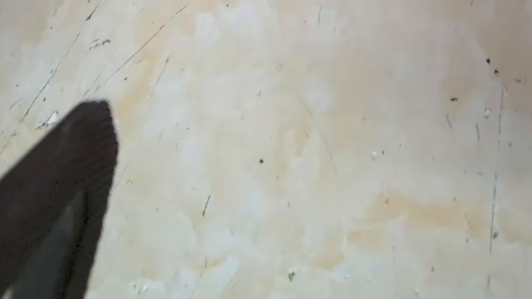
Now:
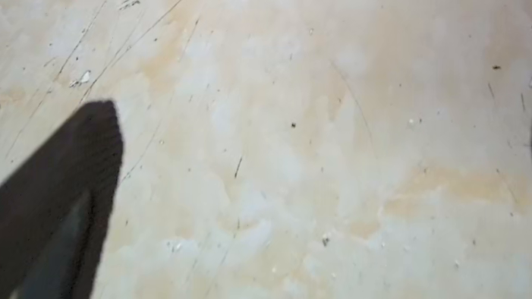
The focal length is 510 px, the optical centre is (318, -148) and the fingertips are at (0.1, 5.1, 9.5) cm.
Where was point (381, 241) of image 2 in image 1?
[345, 273]
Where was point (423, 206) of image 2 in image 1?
[384, 236]
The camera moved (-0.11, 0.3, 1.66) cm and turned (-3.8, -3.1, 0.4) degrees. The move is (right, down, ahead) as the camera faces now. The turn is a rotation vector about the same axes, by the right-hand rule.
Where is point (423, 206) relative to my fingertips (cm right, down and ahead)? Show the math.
In image 1: (384, 236)
Lens distortion: small, but non-square pixels can throw off triangulation
Depth: about 20.6 cm
Right of the camera: about 4.2 cm
Down from the camera: about 13.4 cm
From the fingertips = (right, down, depth) - fingertips = (4.2, 13.4, 20.6) - (0.1, 5.1, 9.5) = (4.1, 8.3, 11.1) cm
Between the fingers? no
